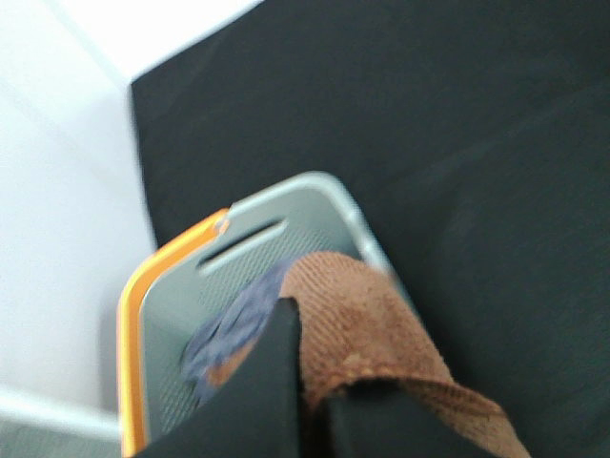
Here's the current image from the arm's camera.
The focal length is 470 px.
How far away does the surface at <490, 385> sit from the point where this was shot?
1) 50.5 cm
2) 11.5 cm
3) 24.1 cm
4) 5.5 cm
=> 1
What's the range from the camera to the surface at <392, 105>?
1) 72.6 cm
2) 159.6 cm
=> 1
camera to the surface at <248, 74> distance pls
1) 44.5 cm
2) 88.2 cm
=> 2
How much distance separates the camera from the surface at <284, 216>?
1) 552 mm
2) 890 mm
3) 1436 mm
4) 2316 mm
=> 1
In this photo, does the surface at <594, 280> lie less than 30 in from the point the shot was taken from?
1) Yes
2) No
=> 1
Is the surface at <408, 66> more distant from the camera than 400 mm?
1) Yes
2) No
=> 1
